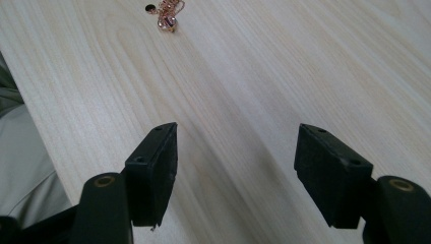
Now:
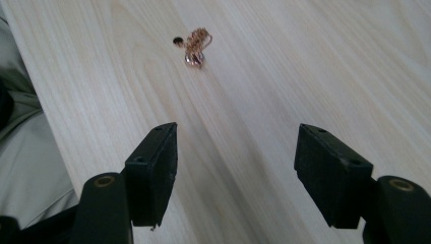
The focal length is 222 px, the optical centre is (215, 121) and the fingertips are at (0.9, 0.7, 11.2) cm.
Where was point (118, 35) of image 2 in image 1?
[90, 5]
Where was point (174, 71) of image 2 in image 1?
[147, 37]
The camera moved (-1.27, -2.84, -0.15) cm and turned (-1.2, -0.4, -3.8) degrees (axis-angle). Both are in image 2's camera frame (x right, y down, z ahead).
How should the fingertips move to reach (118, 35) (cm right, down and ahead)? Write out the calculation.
Match in image 1: (90, 5)
Lens distortion: small
Corrected for the turn = (90, 5) rotated by (1.2, 0.4, 3.8) degrees = (99, -9)
Parallax in y = -9 - 35 = -44 px
Pixels from centre = -9 - 121 = -130 px
Depth = (focal length * move down - pixels from centre * move ahead) / parallax = (222 * (-2.84) - (-130) * (-0.15)) / (-44) = (-630.48 - 19.5) / (-44) = -649.98 / (-44) = 14.8 cm
Right of the camera = (x - centre x) * depth / focal length = (118 - 215) * 14.8 / 222 = -6.5 cm
Down from the camera = (y - centre y) * depth / focal length = (35 - 121) * 14.8 / 222 = -5.7 cm
From the fingertips = (right, down, depth) - fingertips = (-6.5, -5.7, 14.8) - (0.9, 0.7, 11.2) = (-7.4, -6.4, 3.6) cm
Between the fingers? no
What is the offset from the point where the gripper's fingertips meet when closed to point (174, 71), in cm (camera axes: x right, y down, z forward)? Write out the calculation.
Match in image 1: (147, 37)
Lens distortion: small
Corrected for the turn = (147, 37) rotated by (1.2, 0.4, 3.8) degrees = (154, 28)
Parallax in y = 28 - 71 = -43 px
Pixels from centre = 28 - 121 = -93 px
Depth = (focal length * move down - pixels from centre * move ahead) / parallax = (222 * (-2.84) - (-93) * (-0.15)) / (-43) = (-630.48 - 13.95) / (-43) = -644.43 / (-43) = 15.0 cm
Right of the camera = (x - centre x) * depth / focal length = (174 - 215) * 15.0 / 222 = -2.8 cm
Down from the camera = (y - centre y) * depth / focal length = (71 - 121) * 15.0 / 222 = -3.4 cm
From the fingertips = (right, down, depth) - fingertips = (-2.8, -3.4, 15.0) - (0.9, 0.7, 11.2) = (-3.7, -4.1, 3.8) cm
Between the fingers? no
